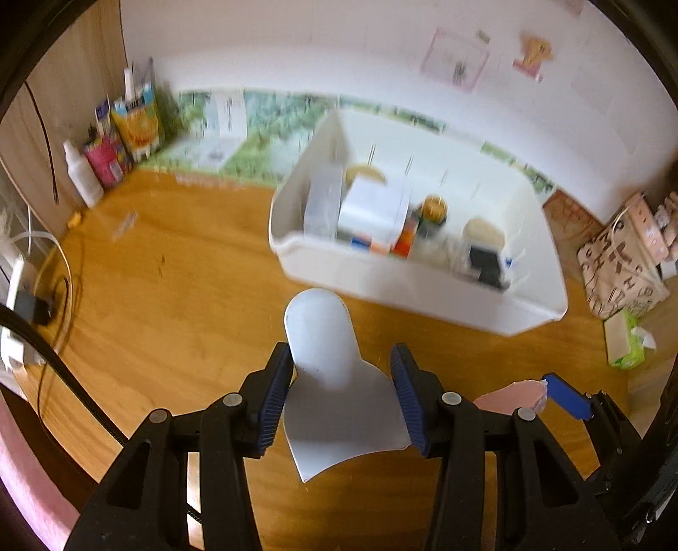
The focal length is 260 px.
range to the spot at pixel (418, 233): 31.1 centimetres
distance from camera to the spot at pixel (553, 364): 25.9 centimetres
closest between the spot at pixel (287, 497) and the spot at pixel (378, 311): The spot at pixel (287, 497)
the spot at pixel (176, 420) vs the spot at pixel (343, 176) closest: The spot at pixel (176, 420)
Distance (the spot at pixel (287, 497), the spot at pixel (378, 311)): 20.7 centimetres
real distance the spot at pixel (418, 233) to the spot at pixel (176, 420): 30.8 centimetres
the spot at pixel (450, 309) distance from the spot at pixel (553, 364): 21.0 centimetres
